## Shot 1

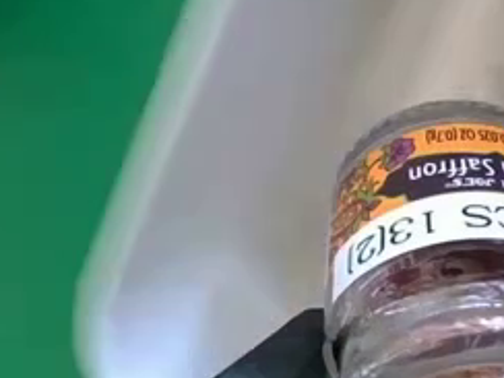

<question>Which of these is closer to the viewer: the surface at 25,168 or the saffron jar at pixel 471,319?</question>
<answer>saffron jar at pixel 471,319</answer>
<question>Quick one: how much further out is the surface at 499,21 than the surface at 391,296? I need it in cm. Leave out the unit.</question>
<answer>7.1</answer>
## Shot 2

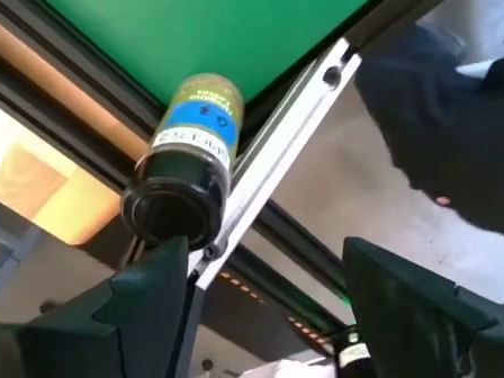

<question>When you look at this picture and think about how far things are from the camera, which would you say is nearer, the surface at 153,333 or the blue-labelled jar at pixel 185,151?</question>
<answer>surface at 153,333</answer>
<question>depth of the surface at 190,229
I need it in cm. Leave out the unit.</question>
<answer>16.0</answer>
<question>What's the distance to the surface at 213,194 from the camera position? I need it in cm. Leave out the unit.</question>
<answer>15.2</answer>
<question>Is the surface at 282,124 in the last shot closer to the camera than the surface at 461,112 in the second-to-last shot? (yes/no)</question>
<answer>No.</answer>
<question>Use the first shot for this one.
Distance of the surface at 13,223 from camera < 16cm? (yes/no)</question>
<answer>No.</answer>
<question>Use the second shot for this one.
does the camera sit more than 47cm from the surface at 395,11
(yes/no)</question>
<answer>No.</answer>
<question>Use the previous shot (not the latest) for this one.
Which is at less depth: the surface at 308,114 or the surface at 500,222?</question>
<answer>surface at 500,222</answer>
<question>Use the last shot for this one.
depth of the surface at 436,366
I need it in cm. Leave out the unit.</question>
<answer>6.4</answer>
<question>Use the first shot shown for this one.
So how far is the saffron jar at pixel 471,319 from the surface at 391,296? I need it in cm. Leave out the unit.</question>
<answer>1.1</answer>
